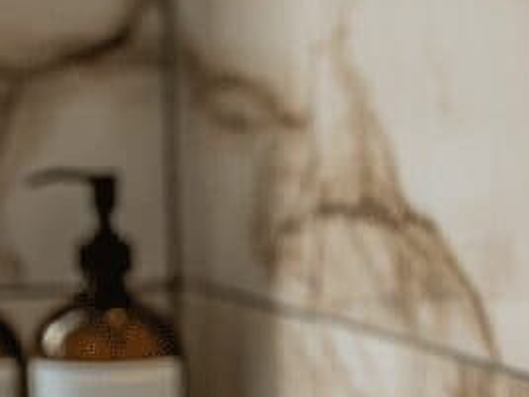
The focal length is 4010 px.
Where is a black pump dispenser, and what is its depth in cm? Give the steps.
Position in the image: (103, 241)
Edge pixels: (79, 170), (117, 303)
Size in pixels = √((117 − 79)² + (303 − 170)²) = 138 px
Physical size ≈ 6.9 cm
Depth = focal length × physical size / size in pixels = 4010 × 6.9 / 138 = 200.5 cm
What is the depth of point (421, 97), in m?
1.827
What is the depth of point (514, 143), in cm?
173.0
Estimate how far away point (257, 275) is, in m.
2.054
